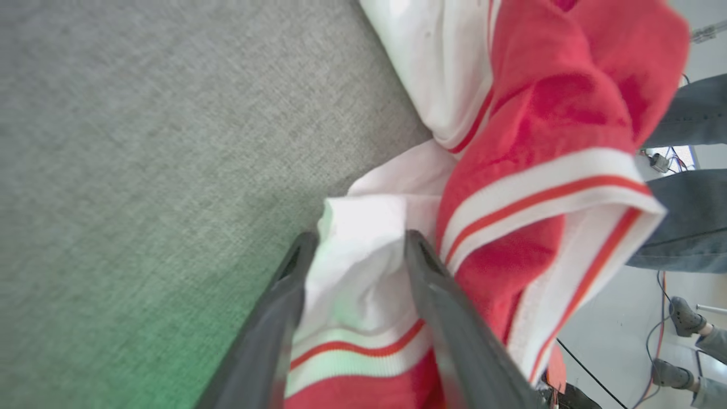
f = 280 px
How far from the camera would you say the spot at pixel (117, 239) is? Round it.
0.08m
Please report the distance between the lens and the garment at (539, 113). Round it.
0.08m
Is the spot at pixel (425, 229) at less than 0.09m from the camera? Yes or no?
no
